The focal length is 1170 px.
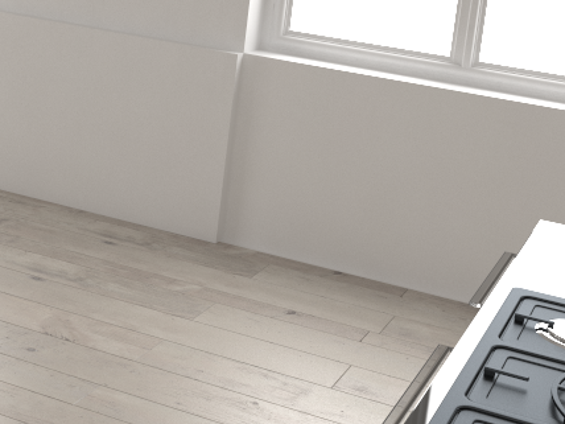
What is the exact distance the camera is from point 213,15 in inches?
193

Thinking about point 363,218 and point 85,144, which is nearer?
point 363,218

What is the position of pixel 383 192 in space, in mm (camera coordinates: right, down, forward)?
(407, -85, 4818)

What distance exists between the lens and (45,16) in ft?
17.0

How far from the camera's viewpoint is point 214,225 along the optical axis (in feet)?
16.6

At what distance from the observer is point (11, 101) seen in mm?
5281

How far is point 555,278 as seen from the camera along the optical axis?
2.25 metres

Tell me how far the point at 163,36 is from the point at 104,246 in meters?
0.94

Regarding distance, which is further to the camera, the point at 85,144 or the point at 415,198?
the point at 85,144

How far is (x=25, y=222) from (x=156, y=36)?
978 millimetres

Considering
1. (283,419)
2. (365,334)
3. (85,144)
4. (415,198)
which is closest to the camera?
(283,419)

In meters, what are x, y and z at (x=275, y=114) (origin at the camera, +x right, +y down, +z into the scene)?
(-0.03, -0.41, 4.91)

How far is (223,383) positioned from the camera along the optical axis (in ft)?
12.3

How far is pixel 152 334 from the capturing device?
403cm

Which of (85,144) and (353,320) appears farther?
(85,144)

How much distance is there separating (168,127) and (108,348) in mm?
1405

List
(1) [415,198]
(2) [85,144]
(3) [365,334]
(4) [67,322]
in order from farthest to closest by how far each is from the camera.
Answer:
(2) [85,144], (1) [415,198], (3) [365,334], (4) [67,322]

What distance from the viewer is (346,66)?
4.87 metres

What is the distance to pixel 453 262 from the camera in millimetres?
4781

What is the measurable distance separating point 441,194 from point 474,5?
765 mm

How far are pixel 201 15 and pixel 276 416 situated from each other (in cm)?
199

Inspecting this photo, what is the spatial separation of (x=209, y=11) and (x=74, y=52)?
2.17ft

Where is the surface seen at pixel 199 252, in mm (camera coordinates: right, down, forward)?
(-345, 167, 4915)
